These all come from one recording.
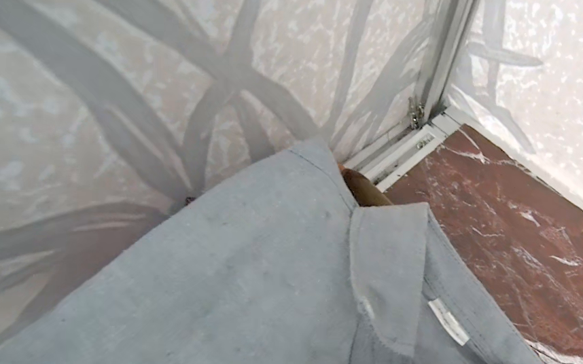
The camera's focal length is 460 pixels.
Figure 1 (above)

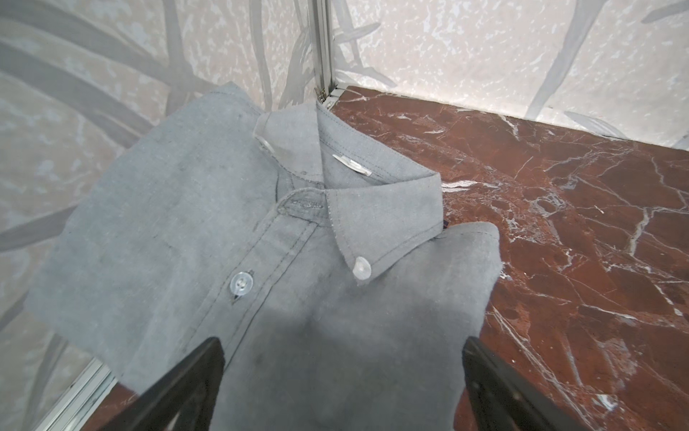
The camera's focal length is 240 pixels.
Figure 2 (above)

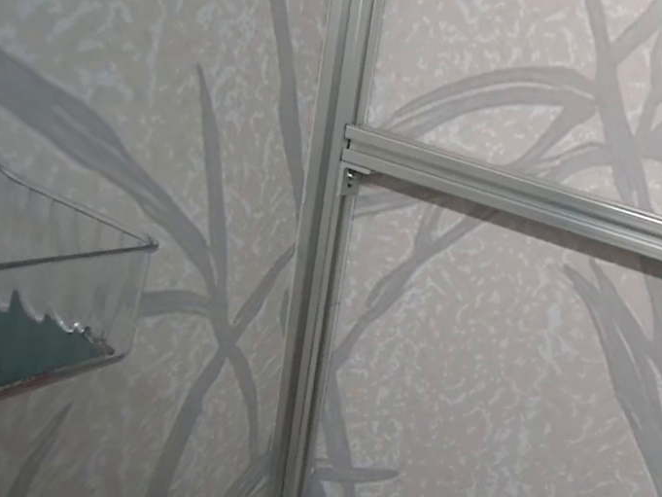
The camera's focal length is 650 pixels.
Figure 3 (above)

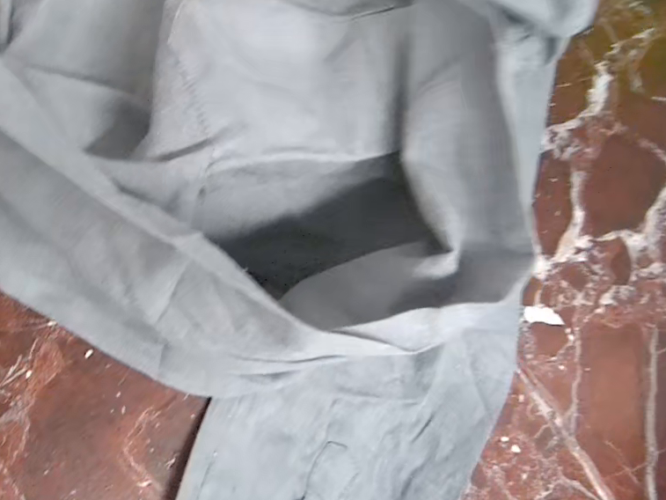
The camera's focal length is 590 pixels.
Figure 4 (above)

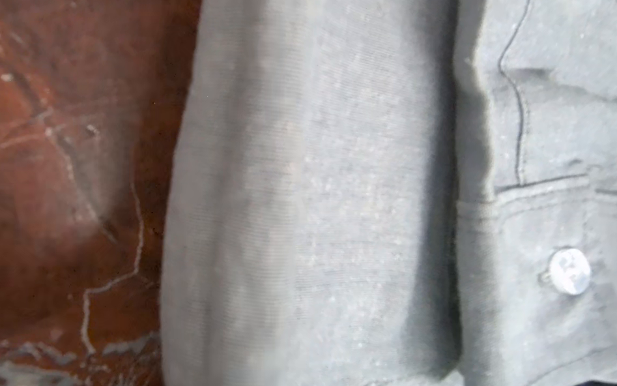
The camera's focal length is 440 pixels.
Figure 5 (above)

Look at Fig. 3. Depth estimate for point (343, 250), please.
About 25.9 in.
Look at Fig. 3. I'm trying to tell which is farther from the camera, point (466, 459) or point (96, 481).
Point (466, 459).
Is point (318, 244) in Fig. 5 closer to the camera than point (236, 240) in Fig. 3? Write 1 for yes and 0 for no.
1
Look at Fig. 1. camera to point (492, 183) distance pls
About 18.9 in.
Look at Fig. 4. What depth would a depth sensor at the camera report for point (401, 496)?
About 13.6 in.
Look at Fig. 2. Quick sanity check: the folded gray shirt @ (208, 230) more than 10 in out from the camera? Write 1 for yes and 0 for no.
0
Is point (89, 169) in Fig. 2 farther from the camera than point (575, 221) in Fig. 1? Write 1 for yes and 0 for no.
0
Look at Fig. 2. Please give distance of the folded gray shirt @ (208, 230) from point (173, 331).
About 2.3 in.
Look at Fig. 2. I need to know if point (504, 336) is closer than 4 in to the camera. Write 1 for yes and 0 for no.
0
